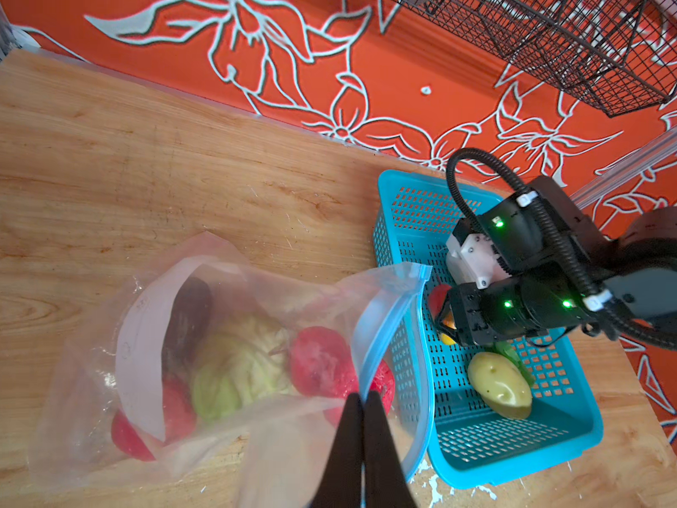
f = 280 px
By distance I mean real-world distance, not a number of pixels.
- direct distance the spot at pixel (x=435, y=150)–the spot at pixel (x=179, y=123): 494 mm
- direct distance the spot at pixel (x=312, y=251)–the spot at pixel (x=149, y=20): 386 mm
- direct distance the spot at pixel (x=344, y=66)–the spot at pixel (x=507, y=234): 386 mm
- lens-to-spot at pixel (x=435, y=150) distance: 620 mm
- closer: the spot at pixel (x=507, y=234) or the spot at pixel (x=344, y=66): the spot at pixel (x=507, y=234)
- d_depth(the spot at pixel (x=179, y=123), the spot at pixel (x=124, y=487)): 186 mm
- camera-to-spot at pixel (x=149, y=20) distance: 421 mm
- the spot at pixel (x=312, y=251) depth value: 431 mm
